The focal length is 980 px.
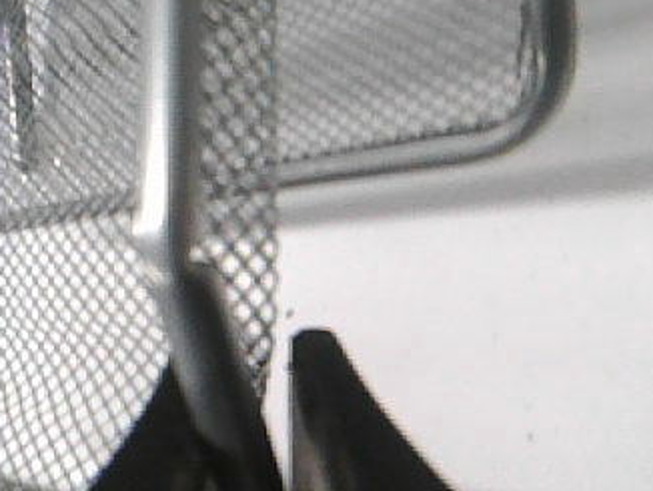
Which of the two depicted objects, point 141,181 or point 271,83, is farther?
point 271,83

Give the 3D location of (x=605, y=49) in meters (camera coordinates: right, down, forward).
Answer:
(0.056, -0.039, 0.201)

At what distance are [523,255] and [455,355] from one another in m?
0.03

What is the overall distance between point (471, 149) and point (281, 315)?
0.365 ft

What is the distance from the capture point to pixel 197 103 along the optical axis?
8.3cm

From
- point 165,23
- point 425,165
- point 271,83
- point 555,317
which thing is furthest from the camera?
point 555,317

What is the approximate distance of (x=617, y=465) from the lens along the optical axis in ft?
0.65

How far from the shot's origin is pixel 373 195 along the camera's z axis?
0.24 metres

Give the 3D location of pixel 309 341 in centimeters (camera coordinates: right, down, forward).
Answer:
(-0.2, 1.1, 11.3)

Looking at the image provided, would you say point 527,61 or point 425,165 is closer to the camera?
point 527,61

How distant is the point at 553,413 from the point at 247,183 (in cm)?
12.9

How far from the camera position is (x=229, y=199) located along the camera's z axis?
0.09m

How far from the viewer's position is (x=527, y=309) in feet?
0.70

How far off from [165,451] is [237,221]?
2.3 centimetres

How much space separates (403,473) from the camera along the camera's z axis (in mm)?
85

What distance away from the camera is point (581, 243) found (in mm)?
204

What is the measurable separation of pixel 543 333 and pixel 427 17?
0.254 feet

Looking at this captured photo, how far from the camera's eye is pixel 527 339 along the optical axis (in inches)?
8.39

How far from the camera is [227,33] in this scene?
0.09 meters

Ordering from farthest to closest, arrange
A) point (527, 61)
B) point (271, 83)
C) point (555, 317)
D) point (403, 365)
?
point (403, 365) → point (555, 317) → point (527, 61) → point (271, 83)

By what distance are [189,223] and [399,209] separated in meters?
0.16

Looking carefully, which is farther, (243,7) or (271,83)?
(271,83)

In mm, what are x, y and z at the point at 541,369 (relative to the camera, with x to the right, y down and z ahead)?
(44, 25, 211)
